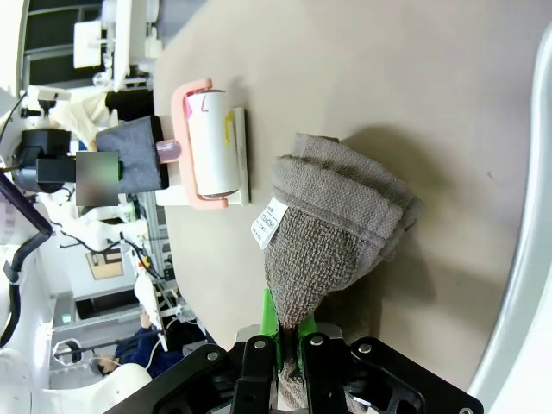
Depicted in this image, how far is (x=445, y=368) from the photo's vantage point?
0.540 ft

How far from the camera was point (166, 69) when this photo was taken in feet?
1.845

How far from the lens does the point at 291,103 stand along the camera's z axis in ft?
0.835

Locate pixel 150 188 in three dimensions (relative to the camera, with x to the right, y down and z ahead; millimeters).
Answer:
(-147, -29, 348)

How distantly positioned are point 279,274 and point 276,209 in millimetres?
29

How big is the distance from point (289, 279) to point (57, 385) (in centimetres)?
491.2

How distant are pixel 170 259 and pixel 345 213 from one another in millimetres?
2041

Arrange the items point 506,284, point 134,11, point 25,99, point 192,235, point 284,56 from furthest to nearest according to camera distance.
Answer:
point 134,11 → point 192,235 → point 25,99 → point 284,56 → point 506,284

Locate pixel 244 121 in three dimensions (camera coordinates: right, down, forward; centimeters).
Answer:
(-3.4, -9.8, 32.5)

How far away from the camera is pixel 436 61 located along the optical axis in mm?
140

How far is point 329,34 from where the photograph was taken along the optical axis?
201mm

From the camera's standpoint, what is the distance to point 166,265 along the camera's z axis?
2.004 meters

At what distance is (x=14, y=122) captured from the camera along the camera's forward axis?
304 millimetres

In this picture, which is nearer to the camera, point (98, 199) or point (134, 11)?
point (98, 199)

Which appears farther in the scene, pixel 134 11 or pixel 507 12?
pixel 134 11

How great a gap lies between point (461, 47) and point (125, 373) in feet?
2.894

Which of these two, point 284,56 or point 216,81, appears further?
point 216,81

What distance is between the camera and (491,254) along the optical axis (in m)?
0.135

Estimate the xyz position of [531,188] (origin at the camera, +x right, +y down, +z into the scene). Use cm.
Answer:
(9.8, -1.0, 9.2)

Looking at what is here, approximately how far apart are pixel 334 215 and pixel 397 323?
123 millimetres

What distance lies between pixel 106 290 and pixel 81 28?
13.586 ft

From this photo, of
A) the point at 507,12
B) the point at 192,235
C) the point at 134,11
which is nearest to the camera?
the point at 507,12

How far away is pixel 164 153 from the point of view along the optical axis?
33.2 cm
